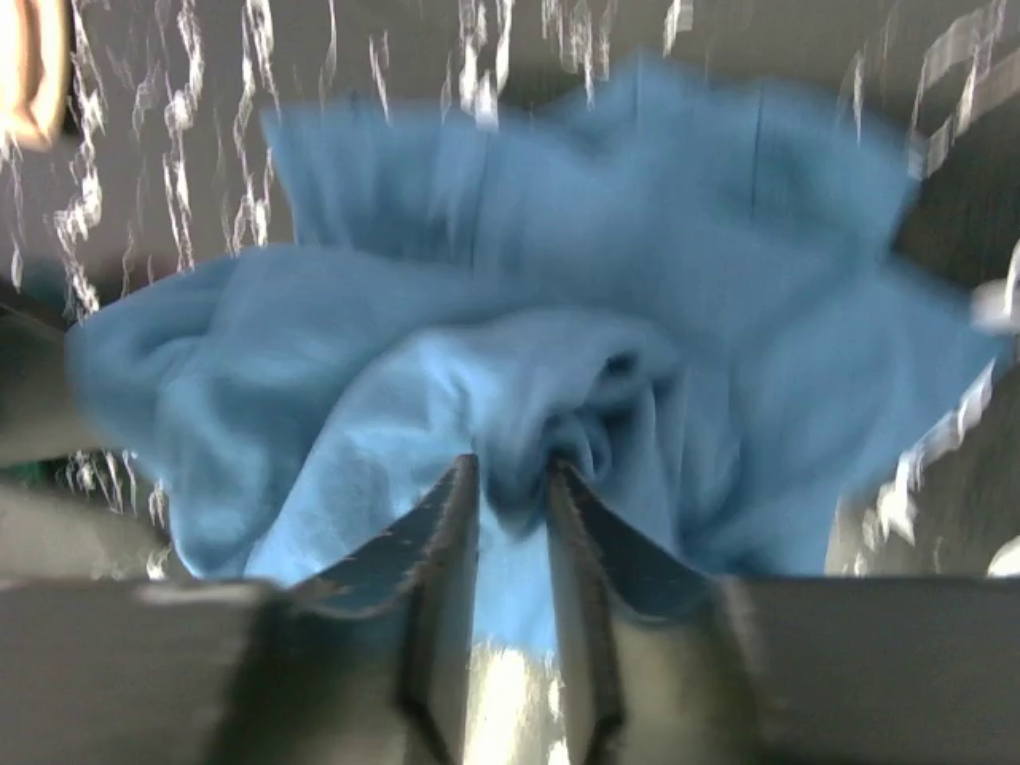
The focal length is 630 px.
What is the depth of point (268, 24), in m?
0.30
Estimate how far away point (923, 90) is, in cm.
18.4
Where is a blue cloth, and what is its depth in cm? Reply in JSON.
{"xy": [646, 286], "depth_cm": 21.8}
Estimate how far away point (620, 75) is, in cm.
22.5
